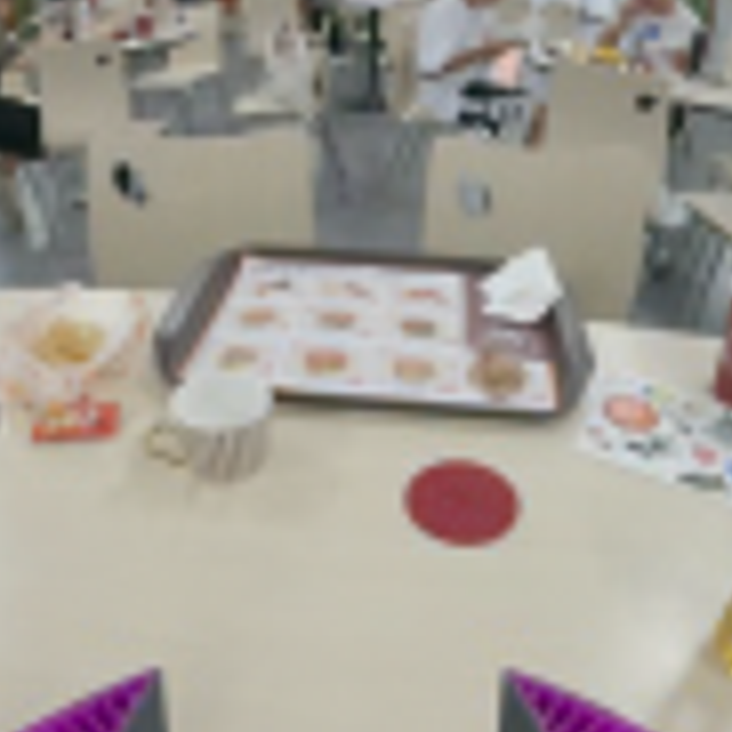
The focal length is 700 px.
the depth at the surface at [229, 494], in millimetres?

543 millimetres

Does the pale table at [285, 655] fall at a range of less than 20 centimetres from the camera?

no

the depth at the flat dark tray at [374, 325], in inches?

29.2 inches

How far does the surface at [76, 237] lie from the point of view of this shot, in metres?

2.997 metres

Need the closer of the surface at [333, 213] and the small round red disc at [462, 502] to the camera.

the small round red disc at [462, 502]

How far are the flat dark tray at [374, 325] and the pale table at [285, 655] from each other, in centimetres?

39.5 centimetres

